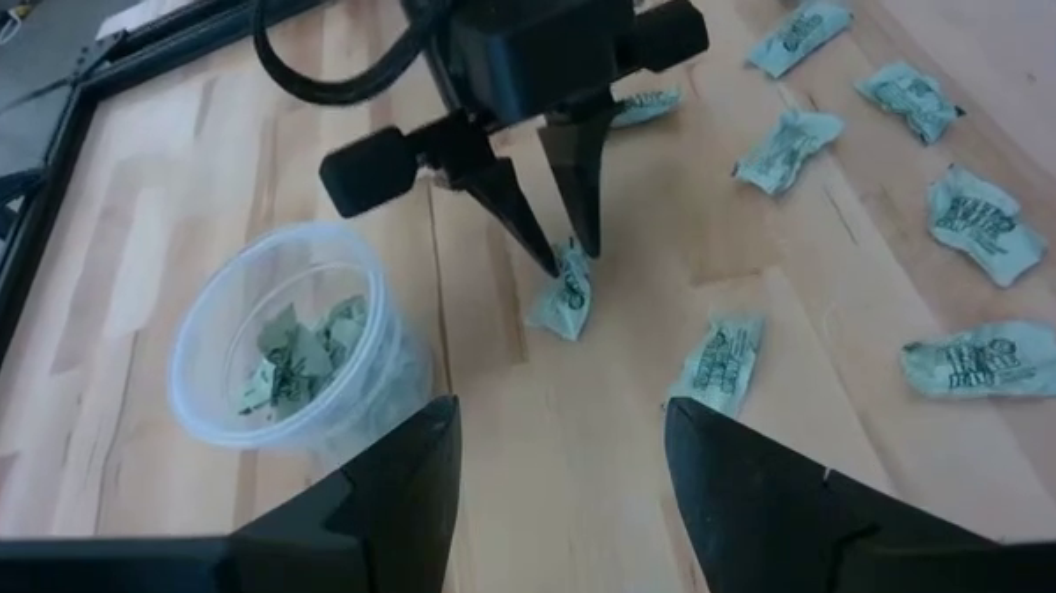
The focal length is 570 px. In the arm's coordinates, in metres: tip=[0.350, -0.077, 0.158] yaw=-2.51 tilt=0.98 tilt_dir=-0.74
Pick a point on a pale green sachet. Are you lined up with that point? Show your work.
Pale green sachet: at (998, 359)
Going straight down, the gripper lands at: (644, 573)
Error right in the picture ≈ 0.147 m
Error up in the picture ≈ 0.067 m
Picture right, in the arm's axes = (cos(yaw), sin(yaw)) = (cos(-2.51), sin(-2.51)) = (-0.807, -0.590)
Picture up, in the arm's axes = (-sin(yaw), cos(yaw)) = (0.590, -0.807)
Move = error right * picture right + error up * picture up = 0.147 * (-0.807, -0.590) + 0.067 * (0.590, -0.807) = (-0.079, -0.141) m
Goal = tip + move = (0.350, -0.077) + (-0.079, -0.141) = (0.271, -0.218) m
Distance to move = sqrt((-0.079)^2 + (-0.141)^2) = 0.162 m
Lined up (within 0.02 m)? 0.162 >= 0.02, so no
